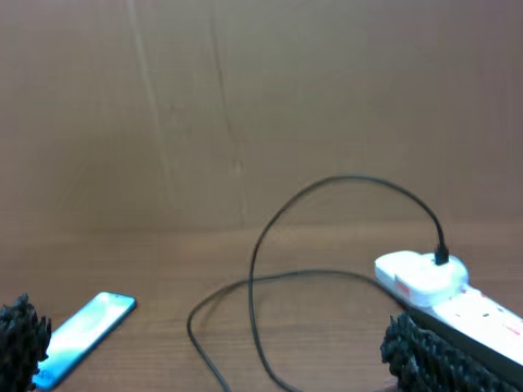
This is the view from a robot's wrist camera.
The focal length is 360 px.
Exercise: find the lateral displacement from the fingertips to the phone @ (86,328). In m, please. Something like 0.185 m to the left.
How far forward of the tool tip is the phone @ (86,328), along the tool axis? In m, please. The phone @ (86,328) is 0.278 m ahead.
